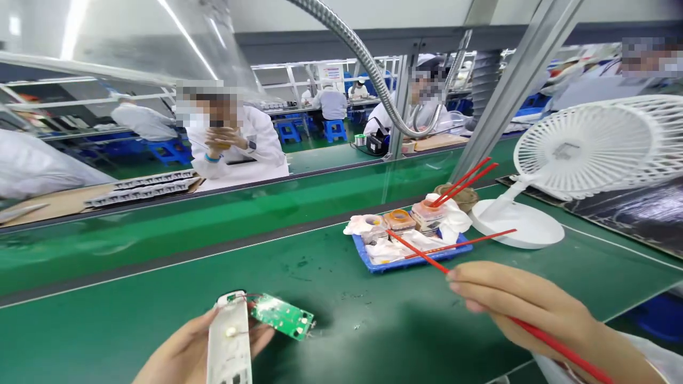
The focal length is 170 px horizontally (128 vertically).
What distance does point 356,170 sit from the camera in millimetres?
954

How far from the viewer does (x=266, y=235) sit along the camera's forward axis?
0.448 metres

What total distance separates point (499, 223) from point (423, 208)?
0.205 meters

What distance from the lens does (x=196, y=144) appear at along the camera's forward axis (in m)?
0.704

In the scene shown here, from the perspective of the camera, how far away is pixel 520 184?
11.69 inches

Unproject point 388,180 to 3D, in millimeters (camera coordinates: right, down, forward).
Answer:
(254, -75, 907)

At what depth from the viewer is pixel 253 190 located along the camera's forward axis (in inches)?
34.30

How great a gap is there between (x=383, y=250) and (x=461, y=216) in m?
0.184

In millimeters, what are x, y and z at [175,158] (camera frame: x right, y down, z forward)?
(-3269, -858, 3238)

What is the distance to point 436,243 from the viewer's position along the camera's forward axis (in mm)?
331

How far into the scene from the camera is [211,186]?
27.67 inches

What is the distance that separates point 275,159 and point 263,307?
71.1 cm

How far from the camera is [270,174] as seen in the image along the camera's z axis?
0.735 metres

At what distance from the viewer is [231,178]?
0.768 meters

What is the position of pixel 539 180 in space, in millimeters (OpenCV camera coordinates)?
(338, -23, 282)
